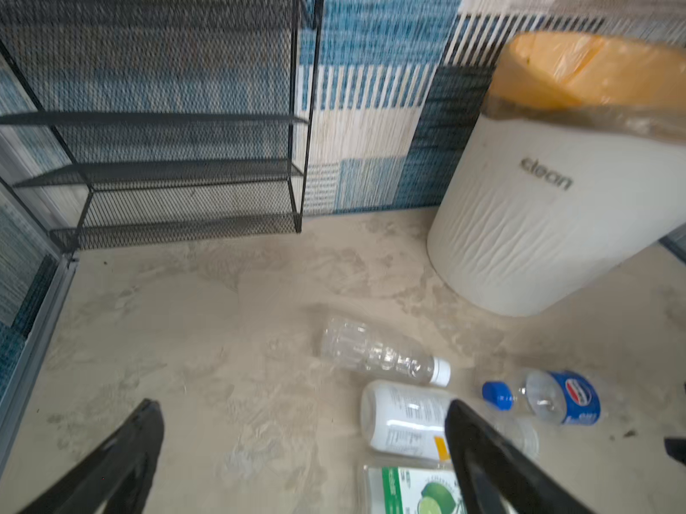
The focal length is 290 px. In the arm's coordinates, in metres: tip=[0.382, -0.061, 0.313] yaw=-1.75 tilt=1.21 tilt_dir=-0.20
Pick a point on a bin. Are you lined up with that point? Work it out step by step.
Bin: pixel (593, 161)
Where the gripper would land if lowered straight down: (291, 494)
Error right in the picture ~ 0.269 m
Error up in the picture ~ 0.212 m
Picture right, in the arm's axes = (cos(yaw), sin(yaw)) = (cos(-1.75), sin(-1.75)) = (-0.178, -0.984)
Picture up, in the arm's axes = (-sin(yaw), cos(yaw)) = (0.984, -0.178)
Move = error right * picture right + error up * picture up = 0.269 * (-0.178, -0.984) + 0.212 * (0.984, -0.178) = (0.161, -0.302) m
Goal = tip + move = (0.382, -0.061) + (0.161, -0.302) = (0.543, -0.363) m
Distance to move = sqrt(0.161**2 + (-0.302)**2) = 0.342 m
Lined up (within 0.02 m)? 0.342 >= 0.02, so no
